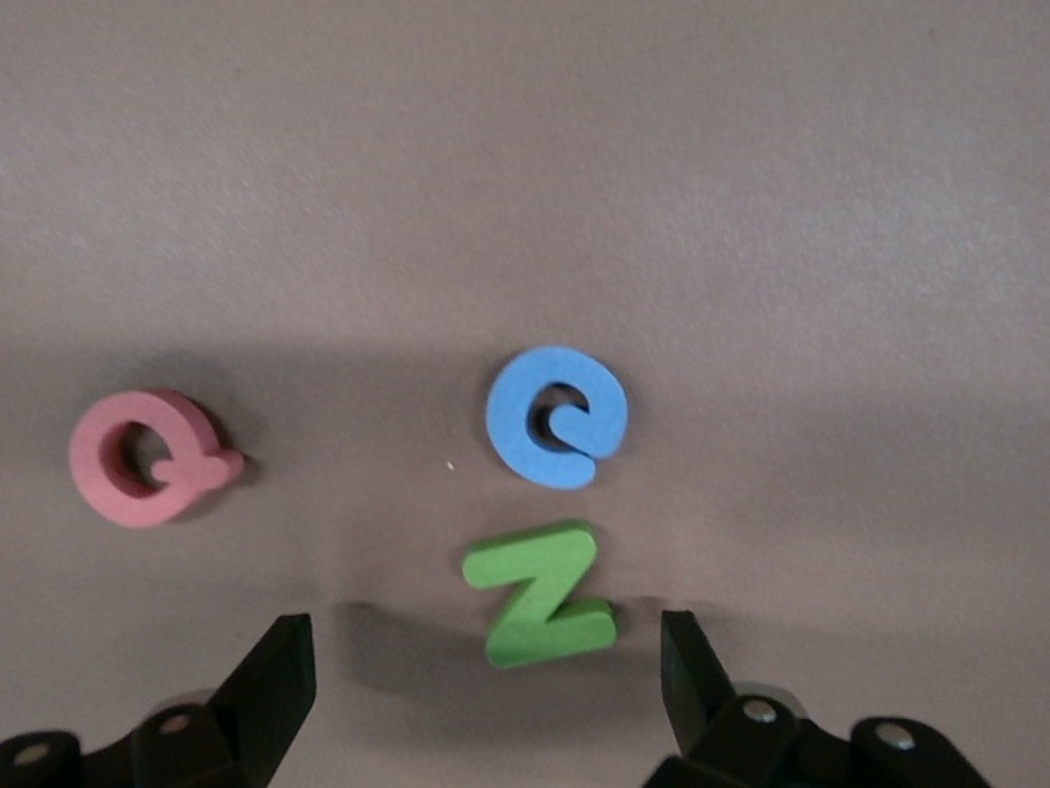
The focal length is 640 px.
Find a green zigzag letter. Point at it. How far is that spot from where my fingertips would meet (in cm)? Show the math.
Where the fingertips would meet: pixel (486, 627), depth ≈ 16.4 cm
Green zigzag letter: pixel (542, 627), depth ≈ 15.0 cm
Ahead = object depth - fingertip depth = 15.0 - 16.4 = -1.4 cm
Right of the fingertips ≈ 1.4 cm
Down from the fingertips ≈ -0.5 cm
Distance = √(ahead² + right² + down²) = √((-1.4)² + 1.4² + (-0.5)²) = 2.0 cm
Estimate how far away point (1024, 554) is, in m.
0.149
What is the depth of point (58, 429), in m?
0.160
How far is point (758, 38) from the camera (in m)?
0.141
